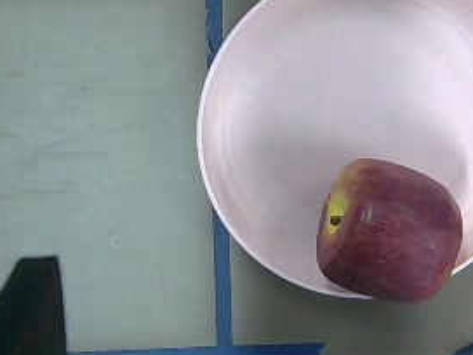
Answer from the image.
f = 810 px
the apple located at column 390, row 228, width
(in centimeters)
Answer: 7.7 centimeters
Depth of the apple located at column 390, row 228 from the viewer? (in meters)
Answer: 0.416 meters
